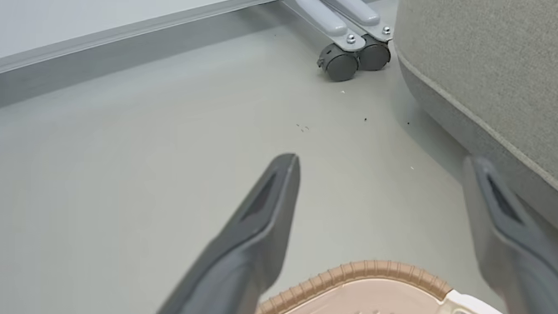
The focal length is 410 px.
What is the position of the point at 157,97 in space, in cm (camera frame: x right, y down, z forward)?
(-17.3, -8.9, 64.2)

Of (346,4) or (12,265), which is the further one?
(346,4)

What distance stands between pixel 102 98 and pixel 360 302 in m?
0.512

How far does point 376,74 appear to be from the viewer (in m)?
0.654

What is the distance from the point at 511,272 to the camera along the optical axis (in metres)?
0.071

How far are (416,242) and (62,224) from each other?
0.393m

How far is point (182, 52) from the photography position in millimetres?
718

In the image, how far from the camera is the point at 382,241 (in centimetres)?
44.6

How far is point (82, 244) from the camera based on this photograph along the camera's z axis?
0.480 m

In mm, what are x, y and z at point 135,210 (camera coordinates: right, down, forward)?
(-159, 60, 505)

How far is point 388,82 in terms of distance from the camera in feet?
2.089

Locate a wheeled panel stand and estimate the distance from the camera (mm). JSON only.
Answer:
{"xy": [336, 27], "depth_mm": 633}

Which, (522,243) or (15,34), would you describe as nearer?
(522,243)

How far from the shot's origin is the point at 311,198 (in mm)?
495

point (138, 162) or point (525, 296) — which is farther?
point (138, 162)

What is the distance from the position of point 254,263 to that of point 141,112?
1.895ft

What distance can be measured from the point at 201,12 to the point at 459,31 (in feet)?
1.411

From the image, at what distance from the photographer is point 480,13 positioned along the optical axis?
34.6 cm
